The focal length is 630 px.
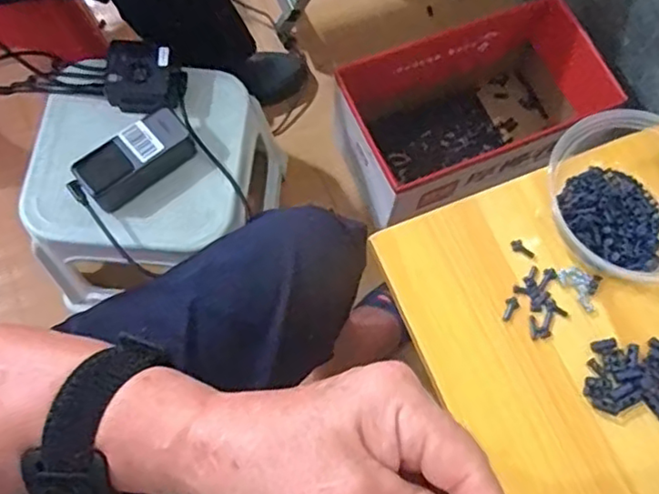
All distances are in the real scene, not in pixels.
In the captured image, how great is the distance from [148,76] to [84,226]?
0.656ft

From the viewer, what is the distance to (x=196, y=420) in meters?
0.254

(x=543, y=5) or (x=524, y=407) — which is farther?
(x=543, y=5)

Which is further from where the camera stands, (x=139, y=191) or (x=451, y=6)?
(x=451, y=6)

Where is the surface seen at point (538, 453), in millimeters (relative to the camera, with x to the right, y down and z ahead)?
(148, 146, 449)

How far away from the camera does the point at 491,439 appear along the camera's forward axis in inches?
17.97

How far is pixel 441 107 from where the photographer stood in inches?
42.08

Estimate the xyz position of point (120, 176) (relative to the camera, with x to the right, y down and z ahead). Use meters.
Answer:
(-0.242, -0.082, 0.751)

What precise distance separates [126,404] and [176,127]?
1.808 feet

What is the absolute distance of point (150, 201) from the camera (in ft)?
2.559

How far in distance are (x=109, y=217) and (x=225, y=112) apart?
0.200 meters

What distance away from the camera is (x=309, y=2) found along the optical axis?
3.723ft

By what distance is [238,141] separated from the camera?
824 millimetres

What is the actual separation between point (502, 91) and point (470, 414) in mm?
809

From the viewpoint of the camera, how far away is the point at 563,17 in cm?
97.0

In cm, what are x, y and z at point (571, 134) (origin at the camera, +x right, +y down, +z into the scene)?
(18.6, -8.7, 47.5)

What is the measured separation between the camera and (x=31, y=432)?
0.873 feet

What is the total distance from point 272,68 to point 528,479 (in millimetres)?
855

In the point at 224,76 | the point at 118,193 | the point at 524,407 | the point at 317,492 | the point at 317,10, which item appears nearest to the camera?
the point at 317,492

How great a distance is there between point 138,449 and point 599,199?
1.293 ft

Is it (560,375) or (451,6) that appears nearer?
(560,375)

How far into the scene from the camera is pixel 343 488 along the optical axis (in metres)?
0.226

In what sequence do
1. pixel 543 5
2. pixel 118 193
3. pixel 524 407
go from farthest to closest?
pixel 543 5
pixel 118 193
pixel 524 407
